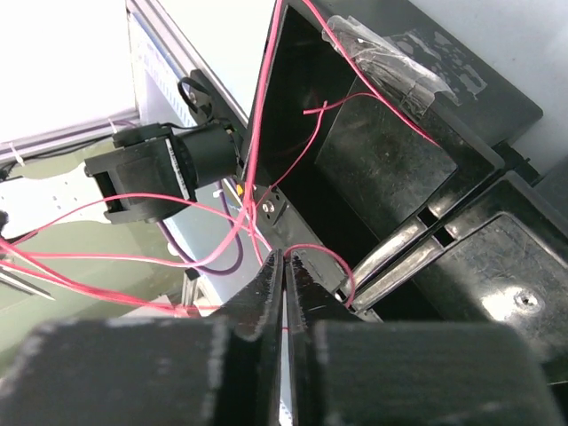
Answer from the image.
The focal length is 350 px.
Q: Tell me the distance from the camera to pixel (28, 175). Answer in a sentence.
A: Measured from the camera, pixel (28, 175) is 0.620 m away.
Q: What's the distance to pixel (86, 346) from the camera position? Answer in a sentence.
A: From the look of it, pixel (86, 346) is 0.033 m from the camera.
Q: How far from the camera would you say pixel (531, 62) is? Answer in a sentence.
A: Along the camera's viewing axis, pixel (531, 62) is 0.155 m out.
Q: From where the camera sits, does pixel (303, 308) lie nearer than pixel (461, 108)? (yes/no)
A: yes
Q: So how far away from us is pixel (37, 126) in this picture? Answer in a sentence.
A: Along the camera's viewing axis, pixel (37, 126) is 0.594 m out.
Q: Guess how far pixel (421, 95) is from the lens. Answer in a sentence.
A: From the lens, pixel (421, 95) is about 0.119 m away.
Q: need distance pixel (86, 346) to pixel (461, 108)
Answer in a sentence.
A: A string stretched from pixel (86, 346) to pixel (461, 108) would measure 0.145 m.
